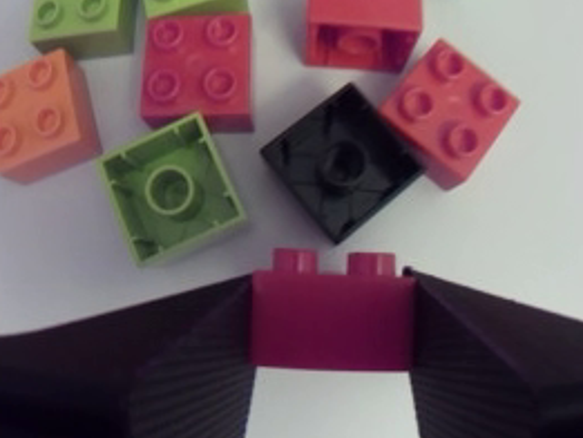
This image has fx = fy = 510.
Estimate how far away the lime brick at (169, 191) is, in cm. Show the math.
Real span ≈ 3.2 cm
Edge pixels: (145, 137), (194, 245)
Span in pixels = √((194 − 145)² + (245 − 137)²) = 119 px
Depth = focal length × real span / span in pixels = 510 × 3.2 / 119 = 13.7 cm
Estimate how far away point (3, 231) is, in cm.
14.0
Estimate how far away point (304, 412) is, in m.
0.14
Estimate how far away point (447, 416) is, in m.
0.07
